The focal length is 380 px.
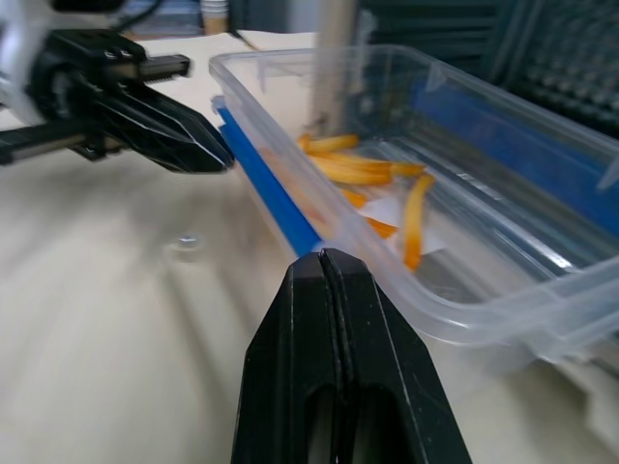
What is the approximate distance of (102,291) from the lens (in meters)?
0.210

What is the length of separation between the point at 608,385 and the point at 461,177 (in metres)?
0.150

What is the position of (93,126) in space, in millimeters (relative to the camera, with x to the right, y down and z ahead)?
(-101, -51, 181)

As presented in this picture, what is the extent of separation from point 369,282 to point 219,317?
0.469 feet

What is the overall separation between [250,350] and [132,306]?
16.5 centimetres

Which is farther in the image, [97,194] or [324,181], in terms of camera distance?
[97,194]

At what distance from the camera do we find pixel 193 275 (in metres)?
0.220

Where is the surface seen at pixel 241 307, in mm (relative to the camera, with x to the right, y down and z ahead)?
(-34, 41, 204)

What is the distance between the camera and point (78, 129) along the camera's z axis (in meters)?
0.177

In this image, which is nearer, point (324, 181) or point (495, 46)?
point (324, 181)

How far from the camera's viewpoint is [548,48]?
293 millimetres

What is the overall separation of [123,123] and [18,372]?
12.6cm

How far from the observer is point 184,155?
0.171 m

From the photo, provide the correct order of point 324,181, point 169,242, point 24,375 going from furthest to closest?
point 169,242 > point 24,375 > point 324,181

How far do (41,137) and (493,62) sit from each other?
1.070 ft

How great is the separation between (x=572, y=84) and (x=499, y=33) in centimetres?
7.0

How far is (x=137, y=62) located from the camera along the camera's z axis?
186 millimetres

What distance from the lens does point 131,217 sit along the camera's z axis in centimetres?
25.7

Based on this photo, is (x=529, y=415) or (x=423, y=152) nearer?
(x=529, y=415)

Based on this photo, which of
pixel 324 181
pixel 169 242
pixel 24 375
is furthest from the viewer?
pixel 169 242

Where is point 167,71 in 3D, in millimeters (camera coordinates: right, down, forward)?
(-75, -88, 207)

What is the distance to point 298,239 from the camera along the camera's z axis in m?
0.136

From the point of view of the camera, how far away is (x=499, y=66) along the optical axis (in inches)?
12.31
